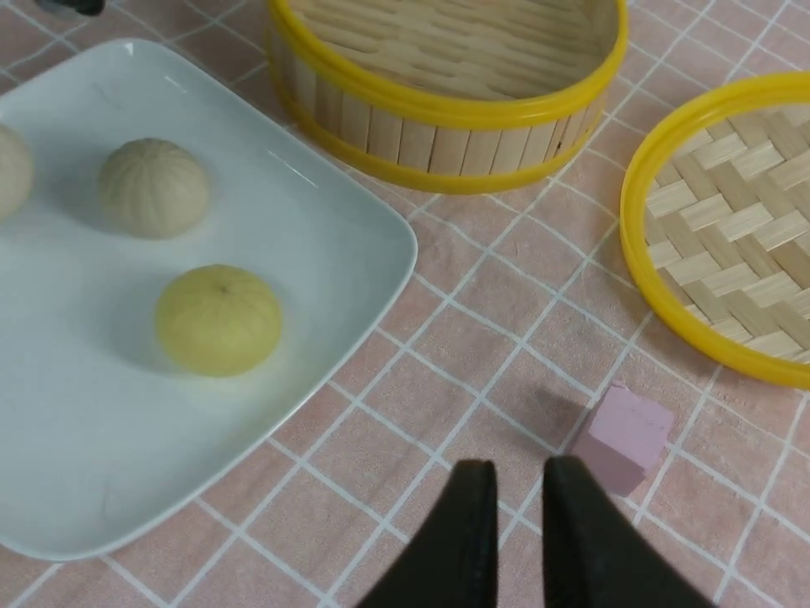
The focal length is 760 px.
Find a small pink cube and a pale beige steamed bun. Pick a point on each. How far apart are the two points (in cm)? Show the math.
Small pink cube: pixel (622, 440), depth ≈ 35.8 cm
Pale beige steamed bun: pixel (153, 178), depth ≈ 37.4 cm
Difference across the image ≈ 25.8 cm
Depth difference = 37.4 - 35.8 = 1.6 cm
Straight-line distance = √(difference across the image² + depth difference²) = √(25.8² + 1.6²) = 25.8 cm
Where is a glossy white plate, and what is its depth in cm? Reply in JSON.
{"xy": [85, 436], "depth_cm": 34.5}
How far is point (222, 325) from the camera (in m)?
0.340
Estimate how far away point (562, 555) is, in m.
0.101
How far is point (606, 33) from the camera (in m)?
0.497
